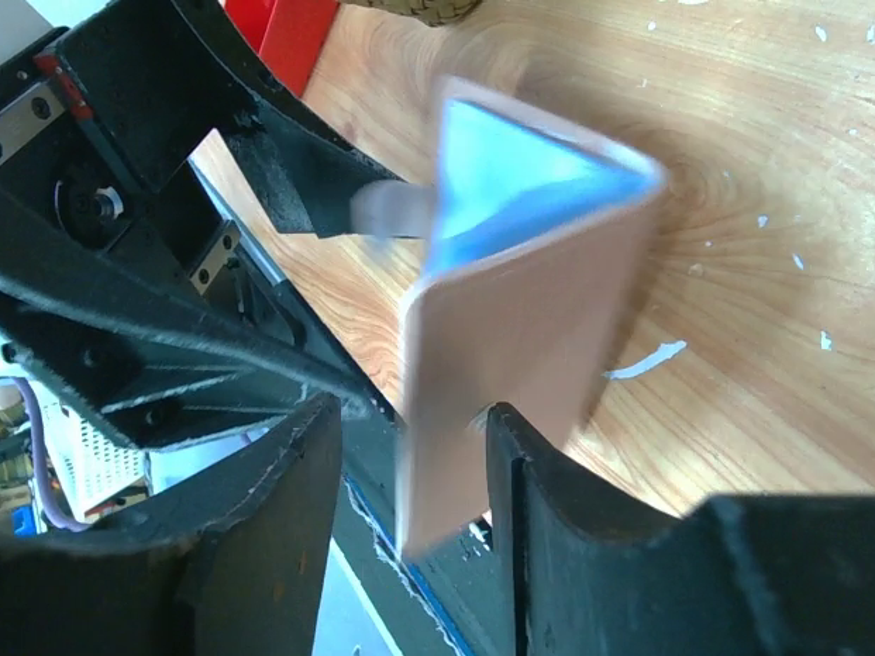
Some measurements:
**Question:** How far past the fingertips, in the pointing direction, is the tan cover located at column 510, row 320, in millimetres? Number only.
**Answer:** 13

**Question:** Please report the left/right offset of the tan cover from the gripper. Report lengths in millimetres.
**Answer:** right: 24

